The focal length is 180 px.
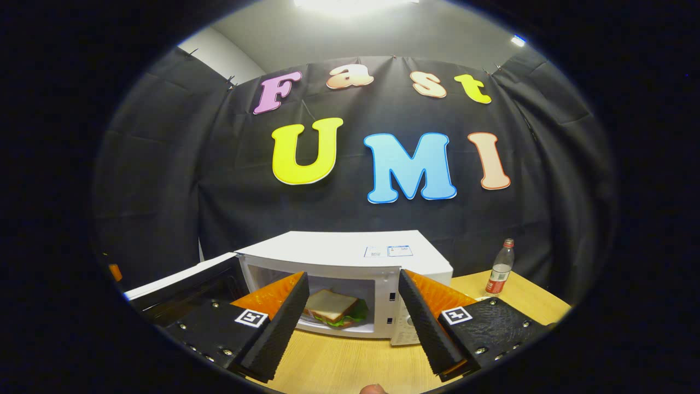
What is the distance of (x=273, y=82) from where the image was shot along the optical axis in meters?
0.738

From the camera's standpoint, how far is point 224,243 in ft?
2.295

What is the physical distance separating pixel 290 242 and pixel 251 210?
16.08 inches

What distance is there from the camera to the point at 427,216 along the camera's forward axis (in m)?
0.610

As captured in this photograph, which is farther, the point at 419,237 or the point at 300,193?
the point at 300,193

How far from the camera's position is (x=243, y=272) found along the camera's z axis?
11.54 inches

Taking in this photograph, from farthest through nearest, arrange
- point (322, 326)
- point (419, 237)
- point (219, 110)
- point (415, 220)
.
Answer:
point (219, 110) → point (415, 220) → point (419, 237) → point (322, 326)

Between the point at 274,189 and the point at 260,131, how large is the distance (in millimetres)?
356

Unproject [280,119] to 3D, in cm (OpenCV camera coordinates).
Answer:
(-34.4, -44.5, 71.0)

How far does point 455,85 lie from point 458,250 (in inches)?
36.70

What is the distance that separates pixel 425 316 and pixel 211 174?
107.3cm

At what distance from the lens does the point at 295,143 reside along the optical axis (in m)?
0.688

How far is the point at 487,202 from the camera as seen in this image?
0.561m

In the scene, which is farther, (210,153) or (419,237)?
(210,153)

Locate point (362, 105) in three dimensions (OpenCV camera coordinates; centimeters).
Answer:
(5.0, -47.0, 66.5)

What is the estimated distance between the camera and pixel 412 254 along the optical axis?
30.1cm

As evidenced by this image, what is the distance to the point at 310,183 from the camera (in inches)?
26.43

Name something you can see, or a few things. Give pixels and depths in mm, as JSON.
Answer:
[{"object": "sandwich", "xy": [333, 307], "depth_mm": 338}, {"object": "open microwave", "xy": [350, 257], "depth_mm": 308}]
